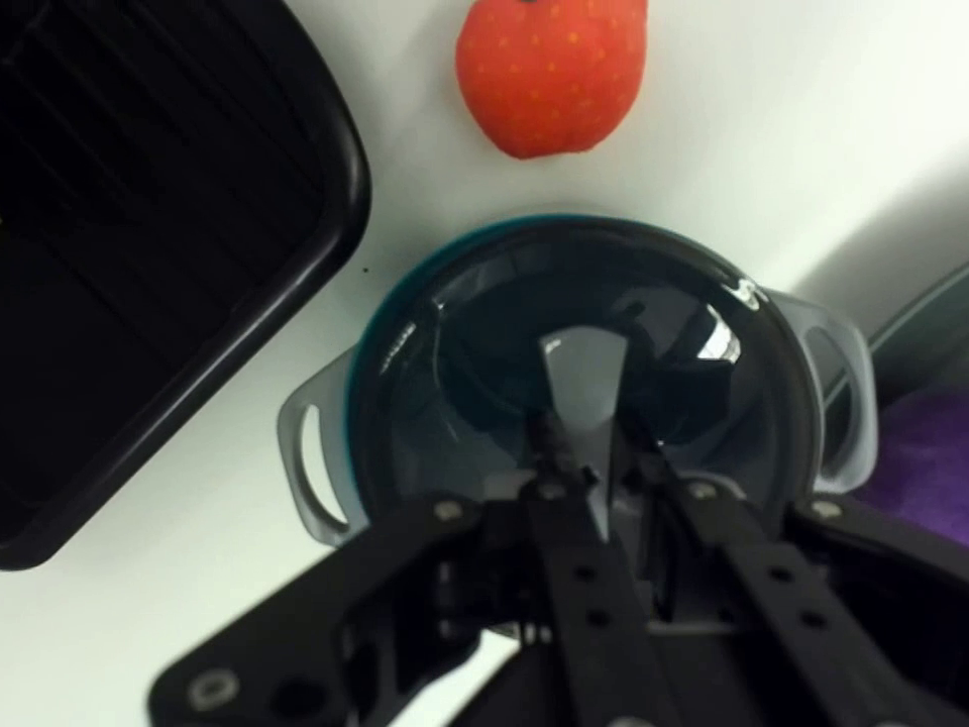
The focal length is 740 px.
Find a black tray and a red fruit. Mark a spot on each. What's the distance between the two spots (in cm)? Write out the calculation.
Black tray: pixel (98, 304), depth ≈ 28.1 cm
Red fruit: pixel (551, 75), depth ≈ 19.2 cm
Difference in the image plane ≈ 16.7 cm
Depth difference = 28.1 - 19.2 = 8.9 cm
Total distance = √(difference in the image plane² + depth difference²) = √(16.7² + 8.9²) = 18.9 cm
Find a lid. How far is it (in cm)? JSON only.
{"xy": [491, 304], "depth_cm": 17.9}
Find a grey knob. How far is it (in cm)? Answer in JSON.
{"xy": [586, 368], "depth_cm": 17.2}
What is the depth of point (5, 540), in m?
0.293
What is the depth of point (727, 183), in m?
0.236
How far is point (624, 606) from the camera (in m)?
0.092
